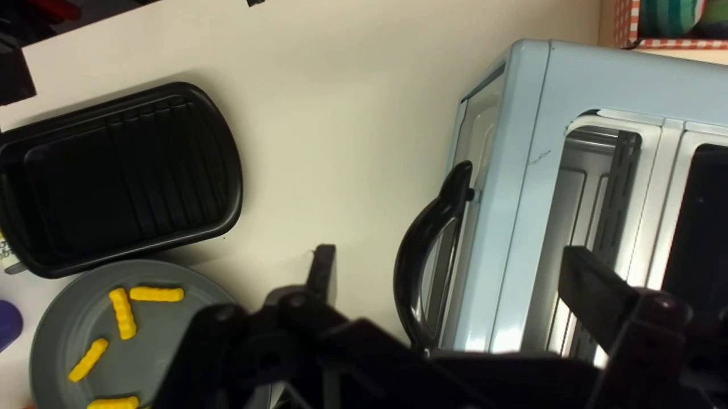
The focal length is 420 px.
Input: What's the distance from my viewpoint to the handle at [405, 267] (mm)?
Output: about 252 millimetres
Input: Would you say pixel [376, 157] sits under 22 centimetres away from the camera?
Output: nope
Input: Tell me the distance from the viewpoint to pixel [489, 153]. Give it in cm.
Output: about 23.2 centimetres
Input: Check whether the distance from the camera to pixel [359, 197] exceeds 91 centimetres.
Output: nope
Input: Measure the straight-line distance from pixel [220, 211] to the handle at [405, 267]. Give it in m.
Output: about 0.258 metres
